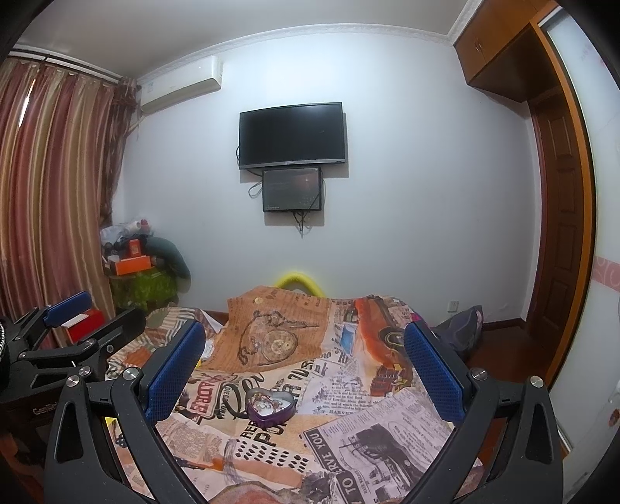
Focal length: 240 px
1. Where along the depth axis is point (134, 240), counting from the camera?
about 4.5 feet
2. Where along the depth axis is point (154, 78), counting from the camera?
about 4.7 feet
3. Where along the depth axis is point (364, 348), counting from the camera?
about 2.5 feet
4. Where along the depth axis is point (413, 133), counting from the camera?
about 4.6 feet
5. Where along the depth axis is point (335, 147), counting from the camera?
about 4.7 feet
6. Where along the depth axis is point (166, 259), counting from the camera?
about 5.3 feet
